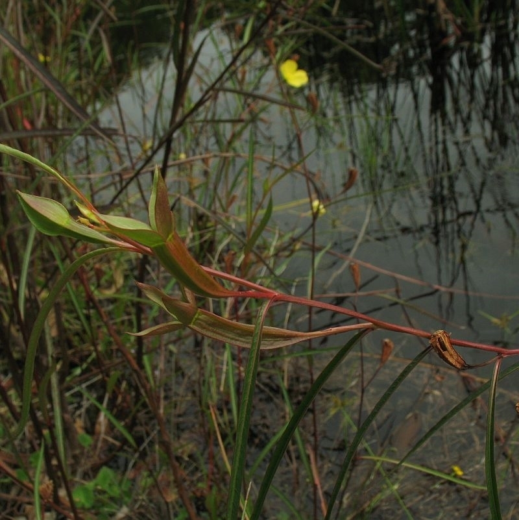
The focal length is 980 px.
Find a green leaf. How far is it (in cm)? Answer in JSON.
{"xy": [296, 422], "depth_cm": 26.0}
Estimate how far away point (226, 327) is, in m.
0.265
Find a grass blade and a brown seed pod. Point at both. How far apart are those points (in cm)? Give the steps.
Grass blade: at (40, 328), depth ≈ 27.1 cm
Brown seed pod: at (447, 350), depth ≈ 25.9 cm
Gap in the image plane ≈ 11.0 cm
Depth gap = 27.1 - 25.9 = 1.2 cm
Straight-line distance = √(gap in the image plane² + depth gap²) = √(11.0² + 1.2²) = 11.1 cm
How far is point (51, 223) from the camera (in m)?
0.239
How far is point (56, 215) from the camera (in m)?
0.239
